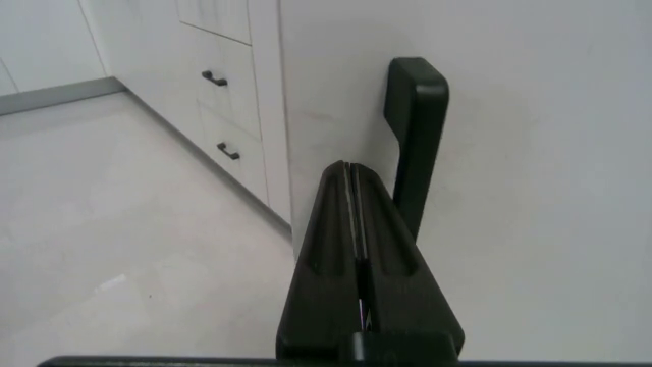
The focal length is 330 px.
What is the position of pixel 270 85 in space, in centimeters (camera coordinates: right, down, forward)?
(-11.4, -20.6, 68.8)

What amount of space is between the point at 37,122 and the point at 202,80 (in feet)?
4.86

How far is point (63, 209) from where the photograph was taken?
45.95 inches

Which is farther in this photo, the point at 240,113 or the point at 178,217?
the point at 178,217

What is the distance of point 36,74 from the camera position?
172.4 cm

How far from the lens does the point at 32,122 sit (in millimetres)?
1799

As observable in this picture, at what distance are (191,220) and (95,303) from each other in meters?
0.36

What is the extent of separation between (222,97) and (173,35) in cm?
33.0

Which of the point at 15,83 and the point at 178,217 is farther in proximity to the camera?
the point at 15,83

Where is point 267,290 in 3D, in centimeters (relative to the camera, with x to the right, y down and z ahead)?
(-15.4, 28.0, 88.4)

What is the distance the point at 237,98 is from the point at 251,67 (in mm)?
122

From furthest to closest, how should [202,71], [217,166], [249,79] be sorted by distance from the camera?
[217,166] → [202,71] → [249,79]

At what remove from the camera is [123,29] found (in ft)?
4.70

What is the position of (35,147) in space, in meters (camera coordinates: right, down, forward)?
(-1.380, -0.180, 1.563)

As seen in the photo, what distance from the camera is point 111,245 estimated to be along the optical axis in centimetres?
102.7

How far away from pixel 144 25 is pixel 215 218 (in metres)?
0.77

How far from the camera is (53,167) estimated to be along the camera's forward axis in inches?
55.22

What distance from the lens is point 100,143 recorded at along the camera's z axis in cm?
158.2

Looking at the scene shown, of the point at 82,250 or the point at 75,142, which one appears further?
the point at 75,142

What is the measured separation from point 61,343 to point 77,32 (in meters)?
1.70

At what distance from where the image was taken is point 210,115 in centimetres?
102.0

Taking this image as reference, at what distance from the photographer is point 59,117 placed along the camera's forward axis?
6.074 feet

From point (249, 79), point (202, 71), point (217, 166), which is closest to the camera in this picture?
point (249, 79)
